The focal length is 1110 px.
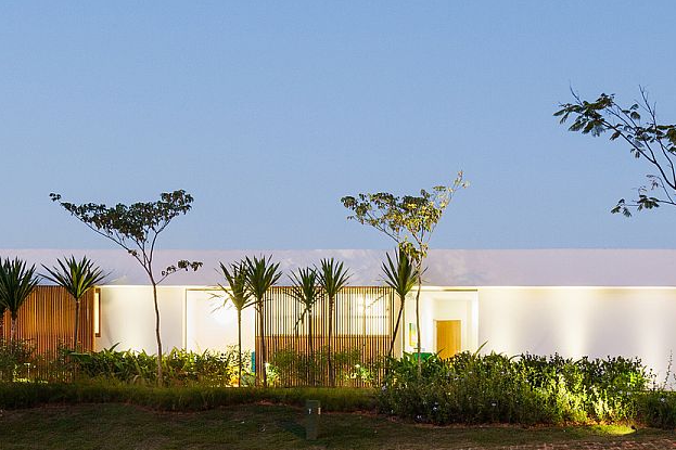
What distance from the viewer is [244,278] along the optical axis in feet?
62.2

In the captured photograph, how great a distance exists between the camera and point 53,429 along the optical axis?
1477cm

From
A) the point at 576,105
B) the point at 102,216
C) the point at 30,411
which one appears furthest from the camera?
the point at 102,216

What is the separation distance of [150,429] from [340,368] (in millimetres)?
4446

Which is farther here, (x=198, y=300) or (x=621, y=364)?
(x=198, y=300)

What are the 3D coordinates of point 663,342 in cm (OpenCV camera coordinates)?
(598, 217, 1994)

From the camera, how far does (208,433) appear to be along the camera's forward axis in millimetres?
14238

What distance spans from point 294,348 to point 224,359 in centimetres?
155

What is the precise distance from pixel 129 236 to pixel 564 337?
7957mm

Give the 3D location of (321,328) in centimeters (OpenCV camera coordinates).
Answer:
(-26, 185, 2018)

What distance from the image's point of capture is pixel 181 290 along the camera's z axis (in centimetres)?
2149

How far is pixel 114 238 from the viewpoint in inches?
767

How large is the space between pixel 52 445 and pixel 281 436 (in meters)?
2.74

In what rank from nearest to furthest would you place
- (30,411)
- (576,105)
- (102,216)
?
(576,105), (30,411), (102,216)

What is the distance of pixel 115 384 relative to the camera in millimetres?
16654

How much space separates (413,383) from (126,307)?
8.05 meters

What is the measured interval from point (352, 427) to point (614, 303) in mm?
7894

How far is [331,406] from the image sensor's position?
15262 mm

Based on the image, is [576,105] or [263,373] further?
[263,373]

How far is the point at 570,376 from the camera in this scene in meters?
15.1

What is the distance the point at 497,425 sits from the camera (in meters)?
14.0

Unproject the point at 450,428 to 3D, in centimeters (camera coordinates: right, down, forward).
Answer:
(143, 257, 1395)

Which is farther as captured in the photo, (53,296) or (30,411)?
(53,296)
